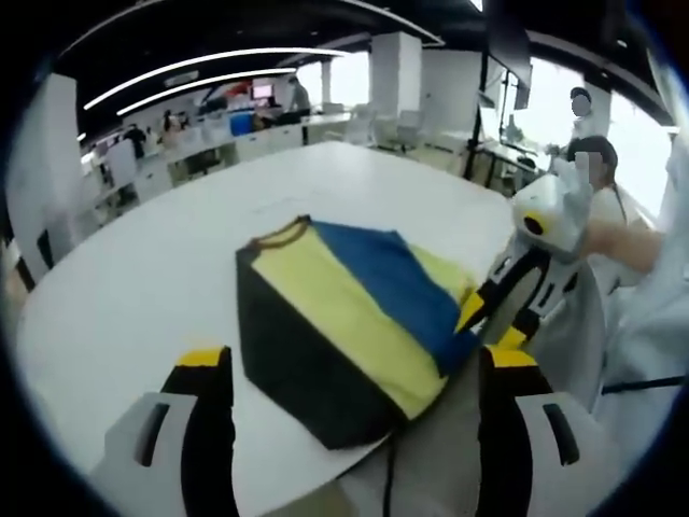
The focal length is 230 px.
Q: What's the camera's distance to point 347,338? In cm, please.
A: 27.6 centimeters
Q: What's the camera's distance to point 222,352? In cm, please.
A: 8.7 centimeters
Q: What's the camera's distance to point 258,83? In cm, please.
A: 450.9 centimeters
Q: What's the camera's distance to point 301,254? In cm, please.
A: 42.3 centimeters
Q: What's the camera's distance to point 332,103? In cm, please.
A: 409.1 centimeters
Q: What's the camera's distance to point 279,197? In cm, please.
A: 63.7 centimeters
